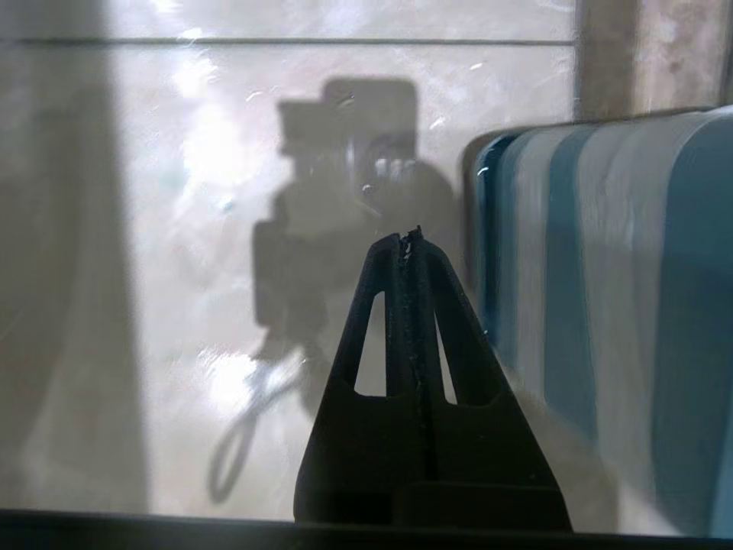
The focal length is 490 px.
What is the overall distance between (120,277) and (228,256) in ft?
0.165

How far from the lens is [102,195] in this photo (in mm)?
225

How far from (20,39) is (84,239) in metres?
0.092

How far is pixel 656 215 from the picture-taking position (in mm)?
119

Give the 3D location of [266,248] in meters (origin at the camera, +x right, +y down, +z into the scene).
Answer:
(-0.049, -0.013, 0.238)

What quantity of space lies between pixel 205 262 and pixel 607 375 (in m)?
0.175

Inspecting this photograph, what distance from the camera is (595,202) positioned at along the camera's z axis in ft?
0.460

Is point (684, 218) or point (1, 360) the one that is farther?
point (1, 360)

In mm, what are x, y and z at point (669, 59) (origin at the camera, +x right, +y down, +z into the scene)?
(135, -96, 221)

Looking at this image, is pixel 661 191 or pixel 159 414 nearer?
pixel 661 191

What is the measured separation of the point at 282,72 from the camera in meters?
0.236

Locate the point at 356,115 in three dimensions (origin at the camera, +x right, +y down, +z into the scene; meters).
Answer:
(-0.005, -0.079, 0.244)

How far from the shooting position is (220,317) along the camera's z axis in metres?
0.234

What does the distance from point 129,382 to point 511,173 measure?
0.191m

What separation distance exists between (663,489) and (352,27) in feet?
0.731

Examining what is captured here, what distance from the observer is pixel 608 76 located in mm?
239

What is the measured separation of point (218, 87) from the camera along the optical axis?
0.760 ft

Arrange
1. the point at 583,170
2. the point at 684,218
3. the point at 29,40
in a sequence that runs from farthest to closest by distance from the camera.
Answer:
1. the point at 29,40
2. the point at 583,170
3. the point at 684,218

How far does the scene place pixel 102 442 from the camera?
0.725 feet

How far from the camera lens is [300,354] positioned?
9.44 inches

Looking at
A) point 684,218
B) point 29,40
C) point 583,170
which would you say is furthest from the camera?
point 29,40

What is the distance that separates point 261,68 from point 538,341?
17.5 centimetres

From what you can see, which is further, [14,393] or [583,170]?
[14,393]
